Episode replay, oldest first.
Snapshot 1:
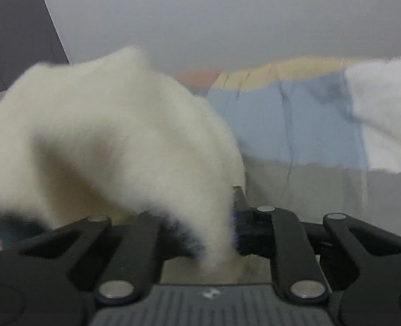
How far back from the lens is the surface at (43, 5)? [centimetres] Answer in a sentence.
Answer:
As far as I can tell, the surface at (43, 5) is 116.1 centimetres from the camera.
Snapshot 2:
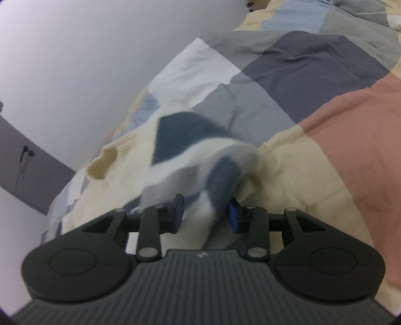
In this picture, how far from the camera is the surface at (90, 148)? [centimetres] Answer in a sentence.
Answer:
The surface at (90, 148) appears at a camera distance of 118.0 centimetres.
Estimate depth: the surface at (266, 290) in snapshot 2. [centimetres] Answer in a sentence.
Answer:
The picture puts the surface at (266, 290) in snapshot 2 at a depth of 3.9 centimetres.
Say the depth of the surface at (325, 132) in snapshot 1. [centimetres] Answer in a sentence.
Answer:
Looking through the camera, the surface at (325, 132) in snapshot 1 is about 39.8 centimetres away.
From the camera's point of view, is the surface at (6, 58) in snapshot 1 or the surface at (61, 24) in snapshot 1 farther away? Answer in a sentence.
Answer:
Measured from the camera, the farther of the surface at (61, 24) in snapshot 1 and the surface at (6, 58) in snapshot 1 is the surface at (6, 58) in snapshot 1.
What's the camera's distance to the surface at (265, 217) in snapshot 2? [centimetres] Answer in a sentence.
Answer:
Along the camera's viewing axis, the surface at (265, 217) in snapshot 2 is 8.4 centimetres out.
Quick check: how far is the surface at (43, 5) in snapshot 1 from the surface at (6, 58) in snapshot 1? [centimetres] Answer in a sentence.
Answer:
distance from the surface at (43, 5) in snapshot 1 to the surface at (6, 58) in snapshot 1 is roughly 42.5 centimetres
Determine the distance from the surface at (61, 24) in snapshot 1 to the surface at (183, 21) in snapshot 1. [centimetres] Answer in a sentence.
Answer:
The surface at (61, 24) in snapshot 1 and the surface at (183, 21) in snapshot 1 sit about 55.2 centimetres from each other.
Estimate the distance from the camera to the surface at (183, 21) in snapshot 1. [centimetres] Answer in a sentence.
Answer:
The camera depth at the surface at (183, 21) in snapshot 1 is 106.3 centimetres.
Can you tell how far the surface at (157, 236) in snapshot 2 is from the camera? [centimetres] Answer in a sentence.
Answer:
Looking through the camera, the surface at (157, 236) in snapshot 2 is about 6.8 centimetres away.
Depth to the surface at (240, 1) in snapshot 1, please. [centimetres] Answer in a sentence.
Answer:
From where the picture was taken, the surface at (240, 1) in snapshot 1 is about 96.3 centimetres away.
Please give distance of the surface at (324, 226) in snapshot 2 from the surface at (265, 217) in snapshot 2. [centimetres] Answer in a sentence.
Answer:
distance from the surface at (324, 226) in snapshot 2 to the surface at (265, 217) in snapshot 2 is roughly 3.0 centimetres
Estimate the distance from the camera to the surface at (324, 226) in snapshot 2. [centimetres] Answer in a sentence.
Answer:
The camera is separated from the surface at (324, 226) in snapshot 2 by 6.6 centimetres.
